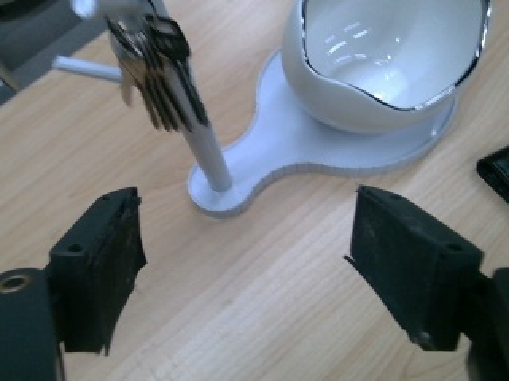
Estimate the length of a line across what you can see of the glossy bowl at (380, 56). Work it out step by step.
True size: about 12.4 cm
Edges: (283, 66), (474, 66)
Size in the image = 474 - 283 = 191 px
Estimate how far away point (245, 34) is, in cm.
38.1
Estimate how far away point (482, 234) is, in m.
0.245
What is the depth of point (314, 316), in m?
0.247
